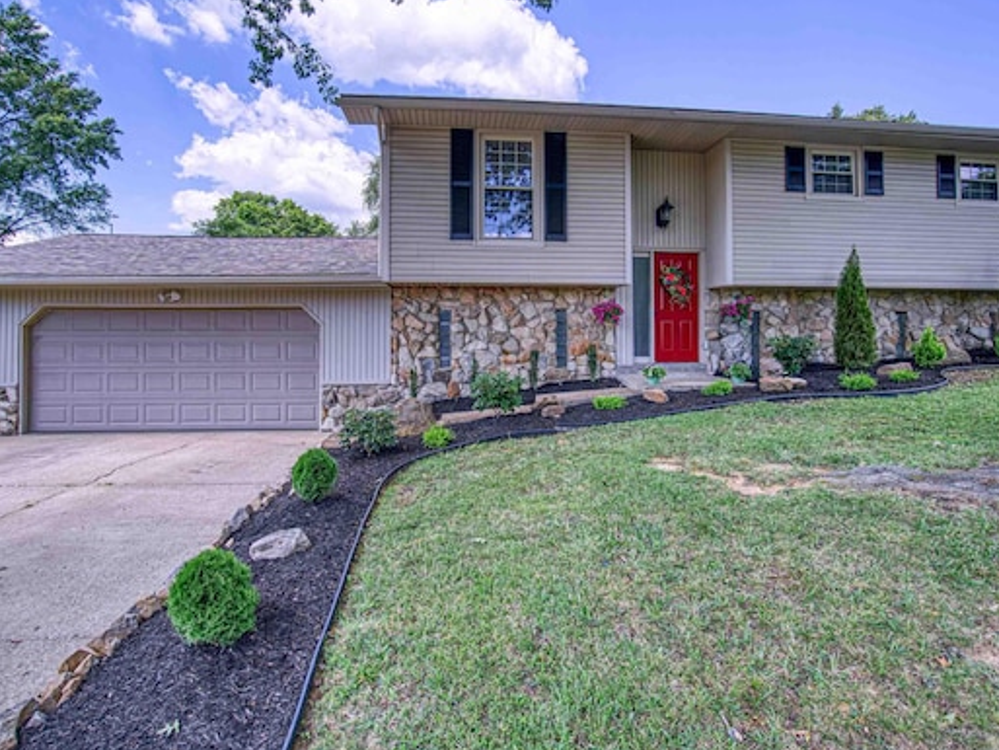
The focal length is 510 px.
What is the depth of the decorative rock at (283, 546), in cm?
315.4
